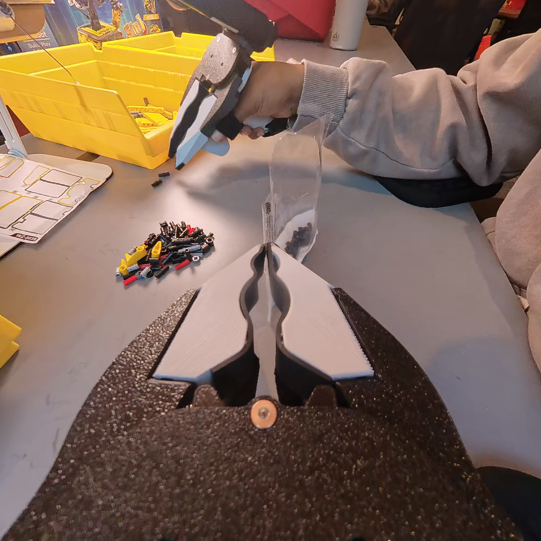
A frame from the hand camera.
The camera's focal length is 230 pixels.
Does pixel (x=88, y=258) appear deeper in the image than pixel (x=288, y=279)?
(A) Yes
(B) No
-> (A) Yes
closer one? pixel (x=479, y=233) / pixel (x=487, y=37)
(A) pixel (x=479, y=233)
(B) pixel (x=487, y=37)
-> (A) pixel (x=479, y=233)
Could you tell me how far apart pixel (x=517, y=142) and pixel (x=479, y=233) really are?
(A) 6.5 in
(B) 4.4 in
(C) 9.8 in
(D) 14.5 in
-> (B) 4.4 in
Pixel (x=220, y=372): more than 2 in from the lens or not?
(A) Yes
(B) No
-> (A) Yes
Give me the depth of pixel (x=517, y=142).
(A) 10.7 in
(B) 7.5 in
-> (A) 10.7 in
How far into the scene is pixel (x=395, y=231), counting from the camera?
(A) 3.9 in
(B) 6.7 in
(C) 2.3 in
(D) 11.3 in
-> (D) 11.3 in
Now find how far pixel (x=487, y=37) is from pixel (x=88, y=258).
(A) 106.5 in
(B) 54.5 in
(C) 14.3 in
(D) 27.9 in
-> (A) 106.5 in
